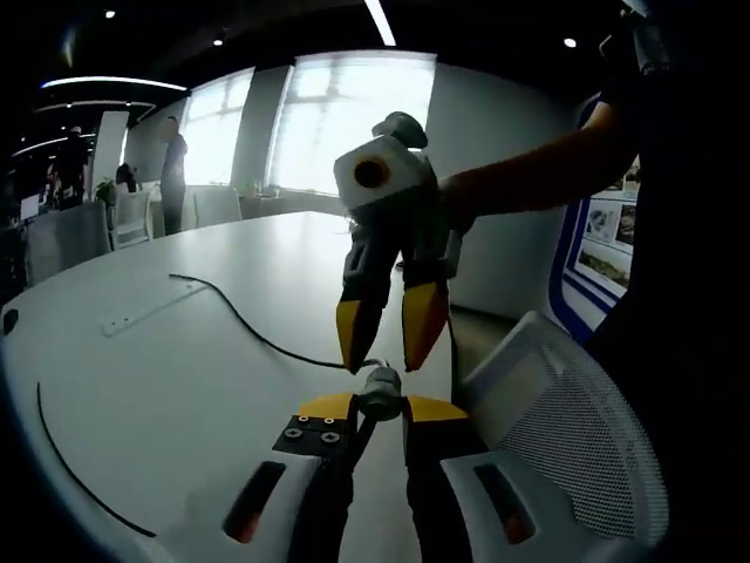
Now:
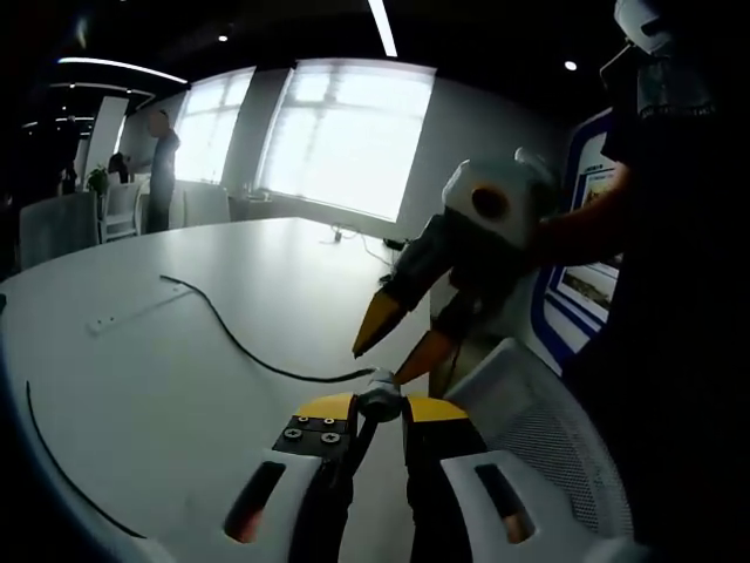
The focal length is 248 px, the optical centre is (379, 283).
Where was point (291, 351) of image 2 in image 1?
[309, 338]
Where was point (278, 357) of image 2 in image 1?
[296, 344]
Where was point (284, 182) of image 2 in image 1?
[293, 178]
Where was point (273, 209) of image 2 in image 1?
[285, 205]
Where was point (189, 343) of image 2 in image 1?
[204, 336]
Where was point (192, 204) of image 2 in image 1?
[203, 206]
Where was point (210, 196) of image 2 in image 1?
[220, 197]
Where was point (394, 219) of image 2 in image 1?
hidden
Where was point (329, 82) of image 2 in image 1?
[331, 76]
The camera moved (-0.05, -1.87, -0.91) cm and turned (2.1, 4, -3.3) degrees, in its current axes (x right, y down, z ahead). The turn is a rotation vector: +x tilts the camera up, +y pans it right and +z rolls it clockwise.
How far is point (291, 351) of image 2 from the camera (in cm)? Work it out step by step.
Match in image 1: (309, 338)
Lens distortion: small
Corrected for the turn = (309, 338) rotated by (-2.1, -4, 3.3) degrees = (286, 344)
Disparity in y = 344 - 351 = -7 px, too small to triangulate
Estimated depth ≈ 41.5 cm
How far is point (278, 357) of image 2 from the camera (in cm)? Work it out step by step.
Match in image 1: (296, 344)
Lens distortion: too large to triangulate
Estimated depth ≈ 39.0 cm
